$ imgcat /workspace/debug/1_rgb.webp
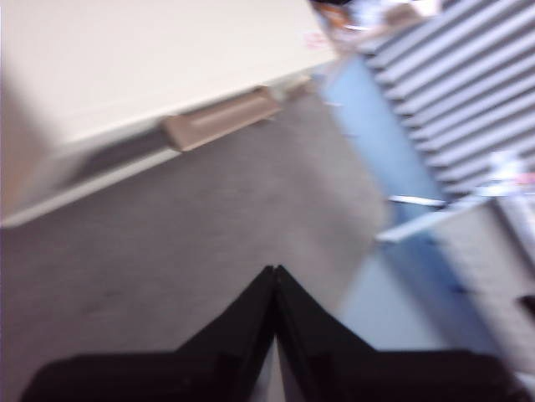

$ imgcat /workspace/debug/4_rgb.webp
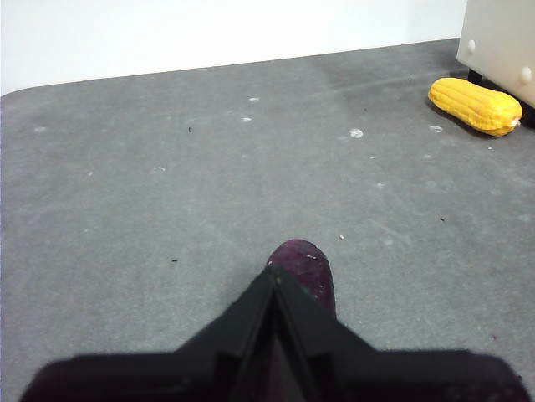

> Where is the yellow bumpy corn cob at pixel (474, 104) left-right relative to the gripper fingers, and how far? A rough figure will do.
right by 218 mm
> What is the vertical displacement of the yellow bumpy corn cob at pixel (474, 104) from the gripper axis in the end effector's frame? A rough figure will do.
up by 24 mm
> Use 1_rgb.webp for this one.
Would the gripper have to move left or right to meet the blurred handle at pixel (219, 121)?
left
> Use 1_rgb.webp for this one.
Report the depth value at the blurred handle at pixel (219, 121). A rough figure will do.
298 mm
